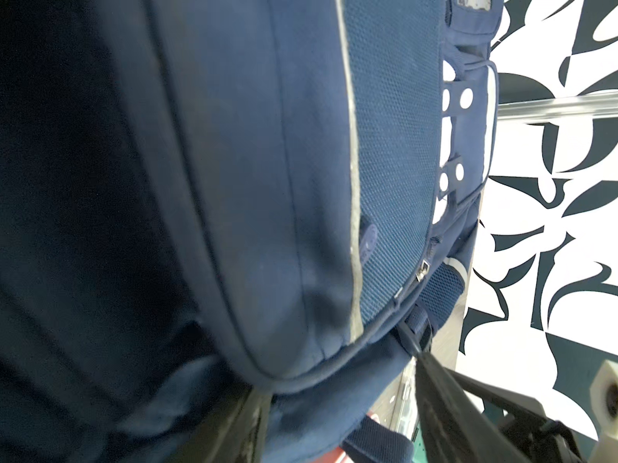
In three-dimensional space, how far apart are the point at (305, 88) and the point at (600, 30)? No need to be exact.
24 in
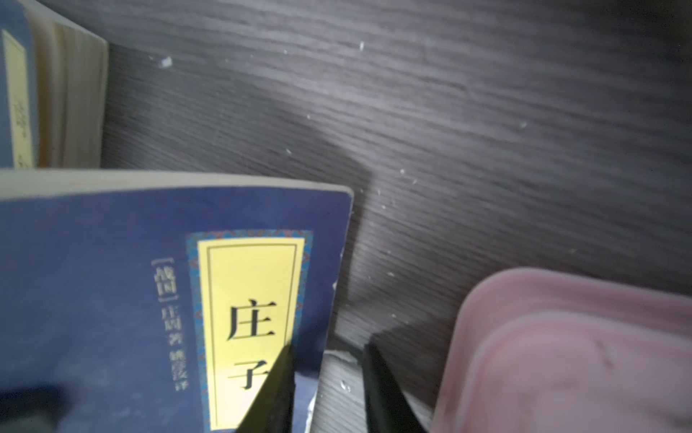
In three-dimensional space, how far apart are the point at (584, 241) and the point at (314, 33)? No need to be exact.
4 in
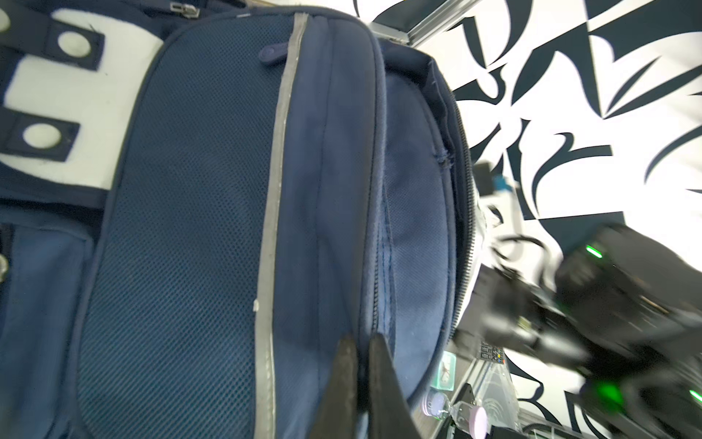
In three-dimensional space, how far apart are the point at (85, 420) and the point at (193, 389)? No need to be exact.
2 in
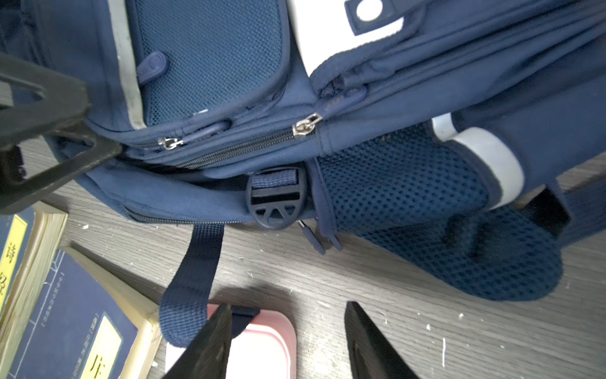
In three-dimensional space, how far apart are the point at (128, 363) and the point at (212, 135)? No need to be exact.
7 in
